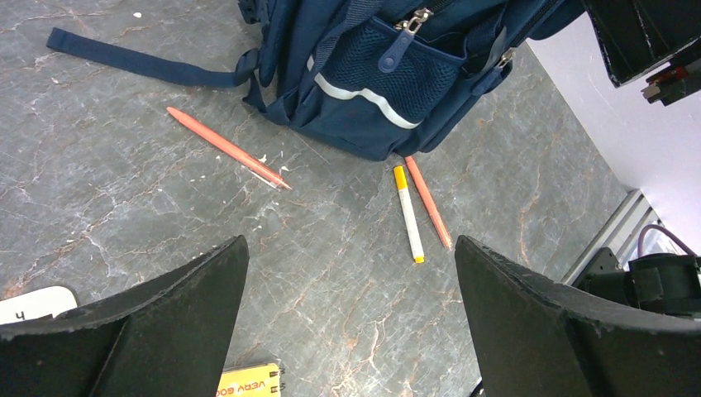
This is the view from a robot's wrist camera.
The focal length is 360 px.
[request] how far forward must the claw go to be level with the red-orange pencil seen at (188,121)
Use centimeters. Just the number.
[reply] 21.0
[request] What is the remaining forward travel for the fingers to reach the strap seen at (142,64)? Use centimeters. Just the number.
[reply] 26.0
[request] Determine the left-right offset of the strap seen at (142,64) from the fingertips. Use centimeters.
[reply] left 21.6
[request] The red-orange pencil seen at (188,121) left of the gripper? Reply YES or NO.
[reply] YES
